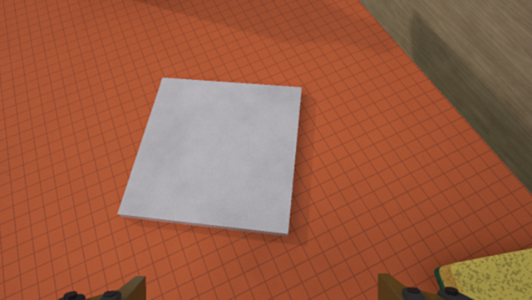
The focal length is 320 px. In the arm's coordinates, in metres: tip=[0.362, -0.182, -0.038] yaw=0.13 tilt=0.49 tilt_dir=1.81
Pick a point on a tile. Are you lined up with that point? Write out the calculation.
Tile: at (217, 157)
Spot straight below the gripper: (266, 296)
Gap right in the picture ≈ -0.032 m
Gap up in the picture ≈ 0.087 m
Picture right, in the arm's axes = (cos(yaw), sin(yaw)) = (cos(0.13), sin(0.13)) = (0.992, 0.130)
Picture up, in the arm's axes = (-sin(yaw), cos(yaw)) = (-0.130, 0.992)
Move = gap right × picture right + gap up × picture up = -0.032 × (0.992, 0.130) + 0.087 × (-0.130, 0.992) = (-0.043, 0.082) m
Goal = tip + move = (0.362, -0.182) + (-0.043, 0.082) = (0.319, -0.100) m
Length of the move = √((-0.043)² + 0.082²) = 0.093 m
Lined up (within 0.02 m)? 0.093 ≥ 0.02, so no
